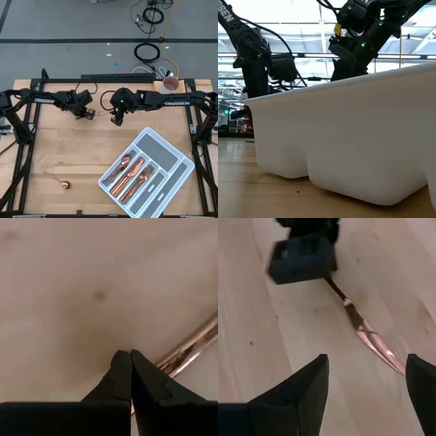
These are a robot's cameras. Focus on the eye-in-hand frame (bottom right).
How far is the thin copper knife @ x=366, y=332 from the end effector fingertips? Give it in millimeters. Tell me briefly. The thin copper knife @ x=366, y=332 is 140 mm away.
